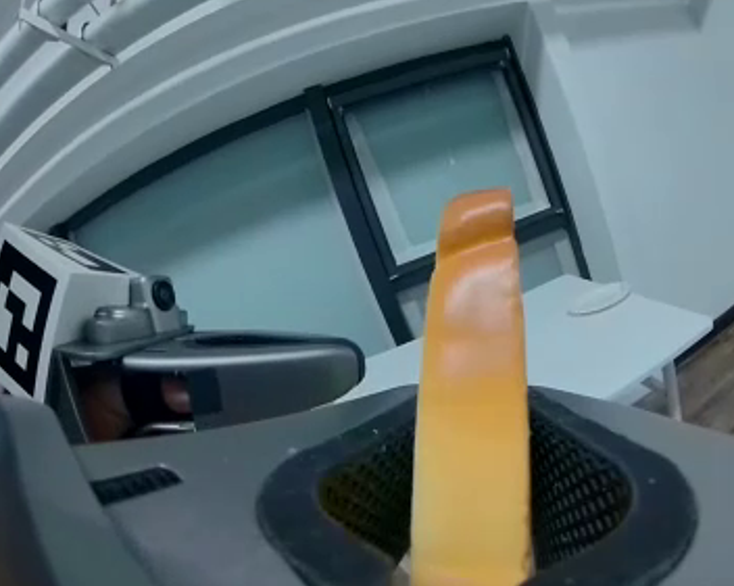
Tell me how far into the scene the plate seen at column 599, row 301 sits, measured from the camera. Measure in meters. 0.63 metres
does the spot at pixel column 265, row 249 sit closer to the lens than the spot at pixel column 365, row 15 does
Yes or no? No
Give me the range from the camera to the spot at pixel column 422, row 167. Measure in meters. 1.30 metres
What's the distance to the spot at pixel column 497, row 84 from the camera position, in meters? 1.15 metres
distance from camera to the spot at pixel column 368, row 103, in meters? 1.26 metres
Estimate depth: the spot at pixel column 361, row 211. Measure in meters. 1.29 metres
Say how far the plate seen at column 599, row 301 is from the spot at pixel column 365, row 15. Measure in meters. 1.22 metres
